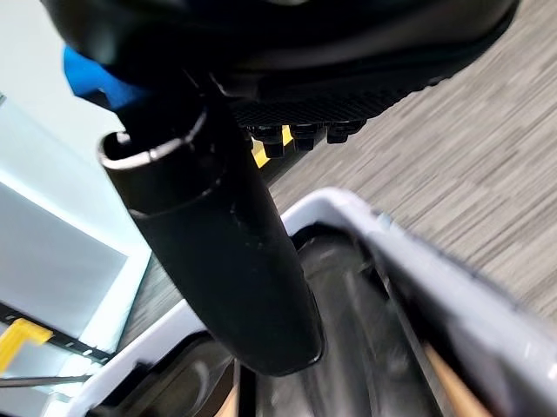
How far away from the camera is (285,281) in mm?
64

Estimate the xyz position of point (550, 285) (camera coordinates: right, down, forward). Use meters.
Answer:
(0.532, 0.135, 0.503)

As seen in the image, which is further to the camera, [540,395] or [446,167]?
[446,167]

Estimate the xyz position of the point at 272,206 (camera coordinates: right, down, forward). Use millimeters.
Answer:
(-1, -2, 62)

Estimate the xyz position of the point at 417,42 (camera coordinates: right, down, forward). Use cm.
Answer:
(2.7, -3.4, 5.0)

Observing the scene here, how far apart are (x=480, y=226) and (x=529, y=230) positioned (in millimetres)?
100

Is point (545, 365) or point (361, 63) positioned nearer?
point (361, 63)

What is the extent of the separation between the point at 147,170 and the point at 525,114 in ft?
3.858

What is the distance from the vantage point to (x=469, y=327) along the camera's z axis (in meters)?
0.152

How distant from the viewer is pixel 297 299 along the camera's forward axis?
0.222ft

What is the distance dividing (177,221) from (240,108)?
32 mm

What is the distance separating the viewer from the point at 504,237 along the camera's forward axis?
626mm

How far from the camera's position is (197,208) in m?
0.051

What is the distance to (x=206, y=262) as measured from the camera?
5.6 centimetres

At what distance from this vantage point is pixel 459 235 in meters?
0.707

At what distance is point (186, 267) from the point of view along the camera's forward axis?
0.186 feet

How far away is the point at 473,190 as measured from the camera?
2.535ft

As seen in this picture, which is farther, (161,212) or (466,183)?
(466,183)

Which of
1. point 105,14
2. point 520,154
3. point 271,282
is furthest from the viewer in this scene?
point 520,154

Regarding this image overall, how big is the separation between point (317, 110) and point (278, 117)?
0.034 feet

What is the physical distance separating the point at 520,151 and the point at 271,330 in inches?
39.66

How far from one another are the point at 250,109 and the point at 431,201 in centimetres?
93.2

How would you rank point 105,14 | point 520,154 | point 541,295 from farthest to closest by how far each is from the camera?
point 520,154, point 541,295, point 105,14
